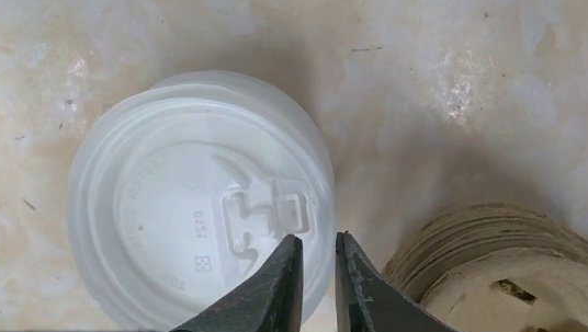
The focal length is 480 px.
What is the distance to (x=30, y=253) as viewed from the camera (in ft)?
0.784

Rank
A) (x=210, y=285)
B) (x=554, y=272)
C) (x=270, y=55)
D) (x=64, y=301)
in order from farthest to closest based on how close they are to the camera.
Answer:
(x=64, y=301), (x=270, y=55), (x=210, y=285), (x=554, y=272)

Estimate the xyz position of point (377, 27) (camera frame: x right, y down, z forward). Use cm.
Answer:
(3.4, -5.5, 18.9)

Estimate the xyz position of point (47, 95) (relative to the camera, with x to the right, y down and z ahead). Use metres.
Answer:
(-0.105, -0.030, 0.211)

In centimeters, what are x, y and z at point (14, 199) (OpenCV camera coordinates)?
(-12.9, 1.6, 23.0)

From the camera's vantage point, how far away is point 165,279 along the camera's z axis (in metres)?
0.172

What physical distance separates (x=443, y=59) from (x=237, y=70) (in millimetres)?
85

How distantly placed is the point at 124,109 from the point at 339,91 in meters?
0.086

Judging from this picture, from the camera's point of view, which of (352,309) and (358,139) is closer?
(352,309)

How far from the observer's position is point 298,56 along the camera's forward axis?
0.641 ft

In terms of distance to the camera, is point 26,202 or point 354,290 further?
point 26,202

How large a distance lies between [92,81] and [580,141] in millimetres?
210

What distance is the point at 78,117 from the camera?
0.699 ft

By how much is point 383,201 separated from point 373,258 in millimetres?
30

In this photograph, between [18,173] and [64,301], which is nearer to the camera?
[18,173]

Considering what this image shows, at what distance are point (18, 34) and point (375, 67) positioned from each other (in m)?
0.147

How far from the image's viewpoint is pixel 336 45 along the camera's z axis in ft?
0.632

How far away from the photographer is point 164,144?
16.0cm

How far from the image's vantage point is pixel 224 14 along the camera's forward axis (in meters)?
0.193

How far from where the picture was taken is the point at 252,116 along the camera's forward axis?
153mm

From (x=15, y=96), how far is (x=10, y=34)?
2.6 centimetres

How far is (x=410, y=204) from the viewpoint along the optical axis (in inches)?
8.35

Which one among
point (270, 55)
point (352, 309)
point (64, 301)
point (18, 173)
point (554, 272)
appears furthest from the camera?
point (64, 301)
